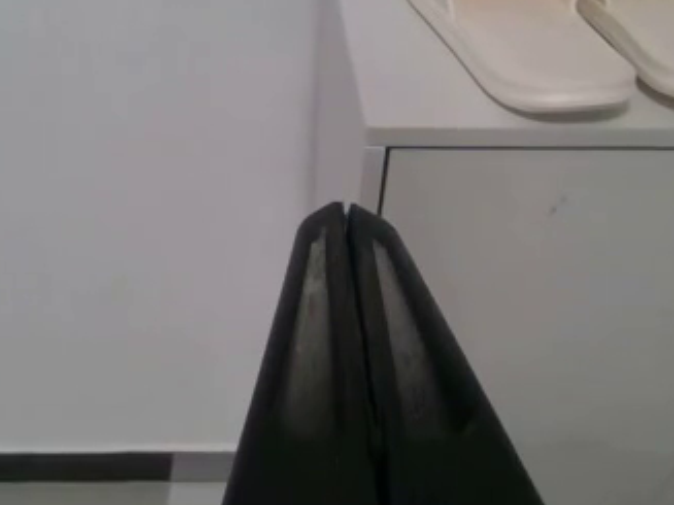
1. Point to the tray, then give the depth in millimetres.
Tray not visible
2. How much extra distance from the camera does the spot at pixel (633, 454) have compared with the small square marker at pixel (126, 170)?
Not in the image
